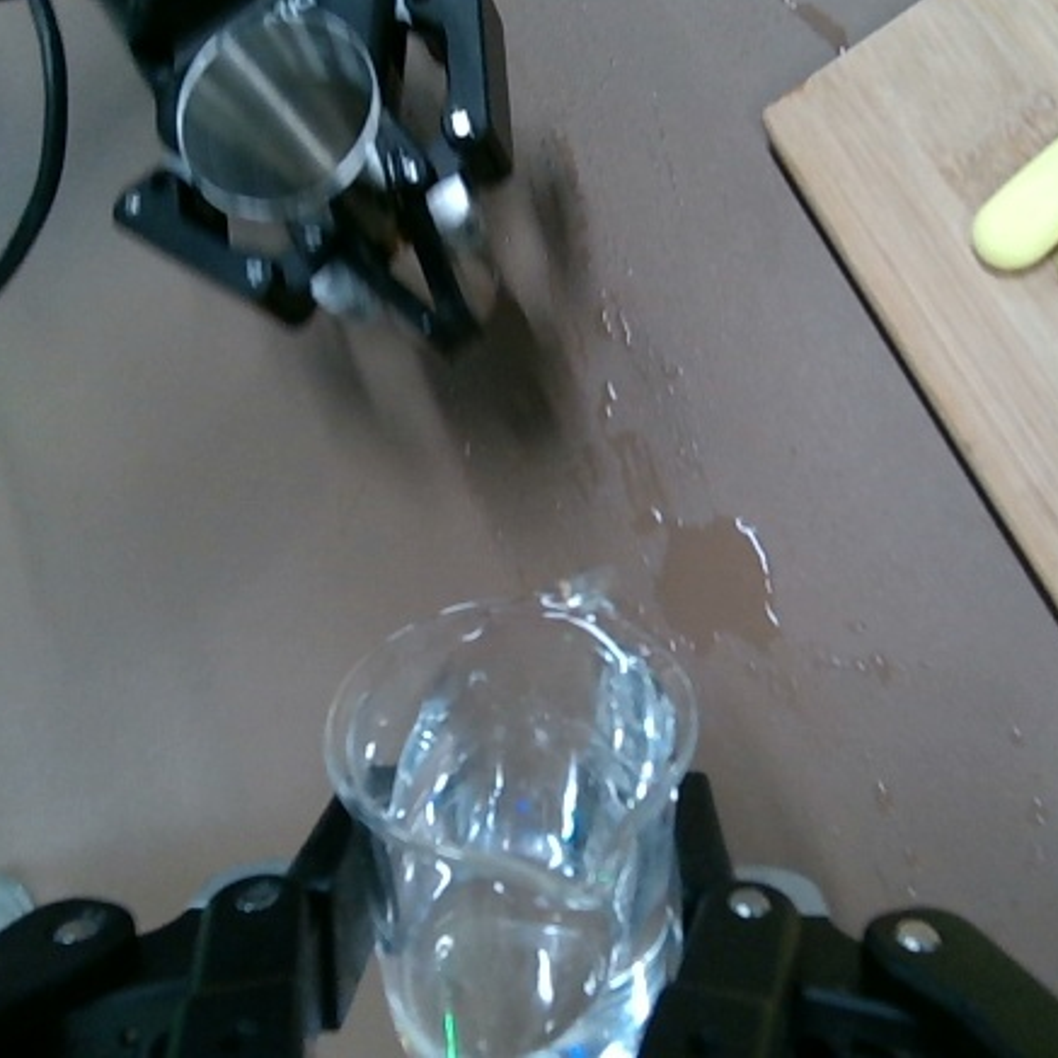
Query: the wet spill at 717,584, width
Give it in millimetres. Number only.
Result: 36
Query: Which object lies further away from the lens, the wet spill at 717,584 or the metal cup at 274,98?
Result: wet spill
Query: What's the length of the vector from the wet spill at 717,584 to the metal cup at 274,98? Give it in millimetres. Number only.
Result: 188
